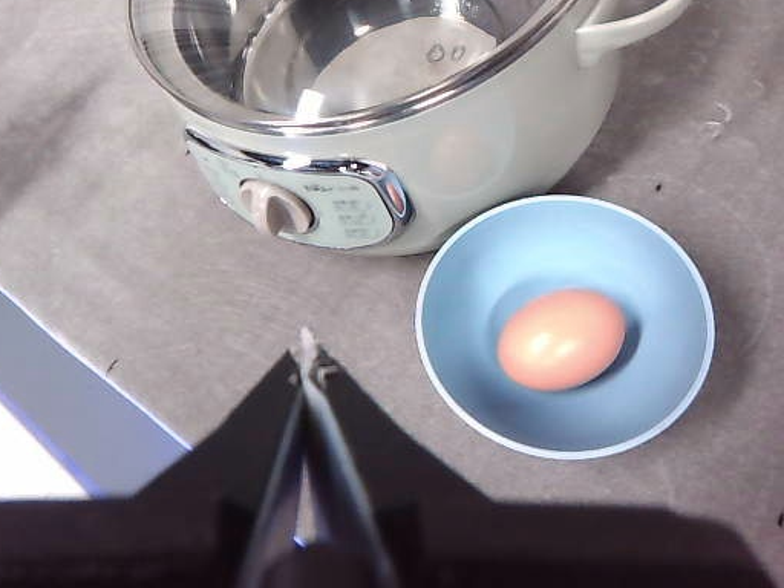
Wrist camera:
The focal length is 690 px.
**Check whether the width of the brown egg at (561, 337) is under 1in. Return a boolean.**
False

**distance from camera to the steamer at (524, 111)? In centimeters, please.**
30.0cm.

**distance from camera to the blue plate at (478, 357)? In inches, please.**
13.5in.

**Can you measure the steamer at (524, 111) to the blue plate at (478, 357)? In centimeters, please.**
12.3cm.

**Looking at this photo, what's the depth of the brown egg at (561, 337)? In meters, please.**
0.312m.

